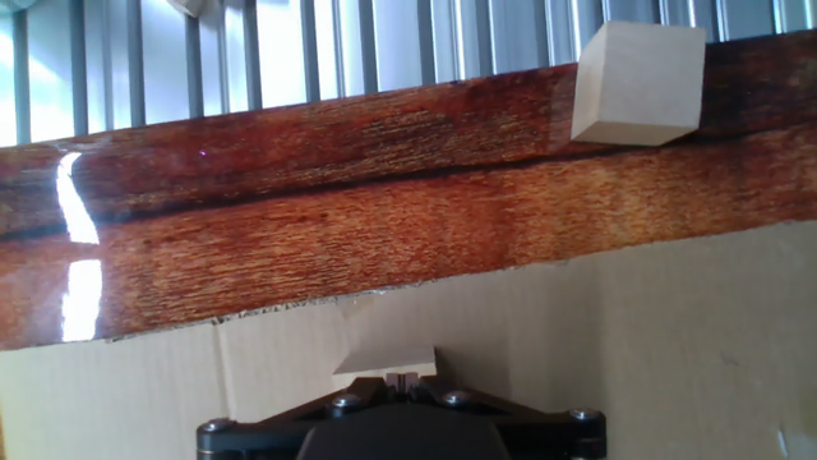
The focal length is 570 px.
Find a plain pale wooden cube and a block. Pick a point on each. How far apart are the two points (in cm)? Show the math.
Plain pale wooden cube: pixel (640, 78), depth ≈ 33.2 cm
Block: pixel (373, 363), depth ≈ 33.9 cm
Offset across the image ≈ 22.6 cm
Depth offset = 33.9 − 33.2 = 0.7 cm
Straight-line distance = √(offset across the image² + depth offset²) = √(22.6² + 0.7²) = 22.6 cm
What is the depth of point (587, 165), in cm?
39.2
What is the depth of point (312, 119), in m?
0.39
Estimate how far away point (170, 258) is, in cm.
39.0
